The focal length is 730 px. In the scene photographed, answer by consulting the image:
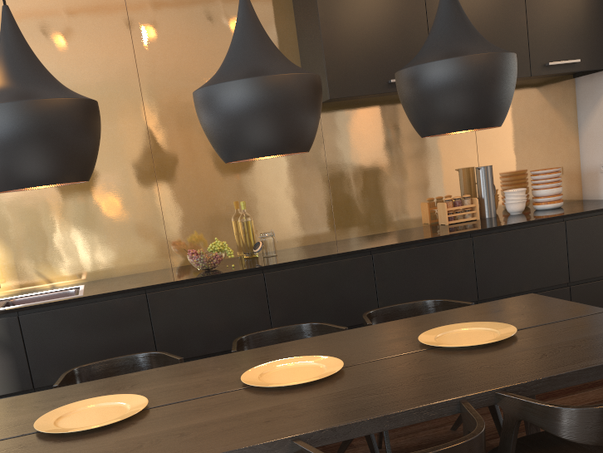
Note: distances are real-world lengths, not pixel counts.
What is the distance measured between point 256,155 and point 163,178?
2321 millimetres

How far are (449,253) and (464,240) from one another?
0.12 meters

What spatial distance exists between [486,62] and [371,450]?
167cm

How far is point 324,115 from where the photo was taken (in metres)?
4.76

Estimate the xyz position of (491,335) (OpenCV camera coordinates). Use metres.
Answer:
(0.69, 0.39, 2.63)

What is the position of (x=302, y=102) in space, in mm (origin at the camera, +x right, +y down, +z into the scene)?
(5, -368, 2271)

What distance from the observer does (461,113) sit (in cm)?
244

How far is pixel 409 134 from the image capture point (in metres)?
4.91

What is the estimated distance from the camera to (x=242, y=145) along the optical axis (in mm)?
2275

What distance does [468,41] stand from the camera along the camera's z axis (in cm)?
247

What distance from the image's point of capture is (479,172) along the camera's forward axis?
4.90m

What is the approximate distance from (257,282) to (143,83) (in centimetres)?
141

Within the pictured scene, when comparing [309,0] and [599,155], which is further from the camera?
[599,155]

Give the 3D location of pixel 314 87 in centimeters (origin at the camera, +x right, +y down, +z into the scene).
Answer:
(4, -42, 231)

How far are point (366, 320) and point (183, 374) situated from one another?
922 millimetres

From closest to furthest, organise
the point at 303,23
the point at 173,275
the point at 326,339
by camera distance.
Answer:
the point at 326,339, the point at 173,275, the point at 303,23

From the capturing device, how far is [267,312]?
3.98 meters

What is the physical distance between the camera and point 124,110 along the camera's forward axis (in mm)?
4433

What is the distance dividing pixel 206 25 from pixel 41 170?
8.74 ft

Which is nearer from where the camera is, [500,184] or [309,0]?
[309,0]

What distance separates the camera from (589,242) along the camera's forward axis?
14.8 ft

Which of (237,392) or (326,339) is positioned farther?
(326,339)

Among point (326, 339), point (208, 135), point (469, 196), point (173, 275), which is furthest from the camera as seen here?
point (469, 196)
